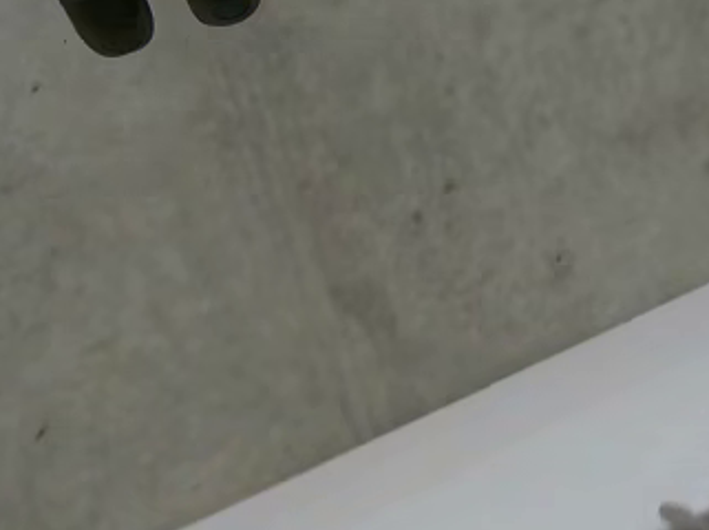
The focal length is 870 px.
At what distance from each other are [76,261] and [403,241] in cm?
24.0

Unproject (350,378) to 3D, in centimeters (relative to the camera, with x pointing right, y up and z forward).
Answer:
(-0.2, -8.9, 68.5)

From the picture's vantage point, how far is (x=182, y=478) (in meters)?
0.64

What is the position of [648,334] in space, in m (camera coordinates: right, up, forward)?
(0.250, -0.059, 0.712)

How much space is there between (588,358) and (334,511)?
259 mm

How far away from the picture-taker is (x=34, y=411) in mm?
616

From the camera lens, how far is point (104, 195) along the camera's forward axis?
25.04 inches

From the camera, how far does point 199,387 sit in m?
0.65

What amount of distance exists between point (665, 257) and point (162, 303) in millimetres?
450

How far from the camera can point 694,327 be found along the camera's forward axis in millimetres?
686

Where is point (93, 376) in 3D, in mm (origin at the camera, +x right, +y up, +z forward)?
(-177, -78, 628)

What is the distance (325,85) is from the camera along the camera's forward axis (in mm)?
689

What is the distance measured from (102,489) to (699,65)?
0.64m

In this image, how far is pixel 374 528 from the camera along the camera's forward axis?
1.679 feet

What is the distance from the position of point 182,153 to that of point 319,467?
25.1 cm

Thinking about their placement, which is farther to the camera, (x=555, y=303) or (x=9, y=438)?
(x=555, y=303)

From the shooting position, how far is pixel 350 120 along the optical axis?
0.69 meters

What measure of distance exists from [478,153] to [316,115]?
14.0 cm

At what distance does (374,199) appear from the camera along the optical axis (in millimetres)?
698
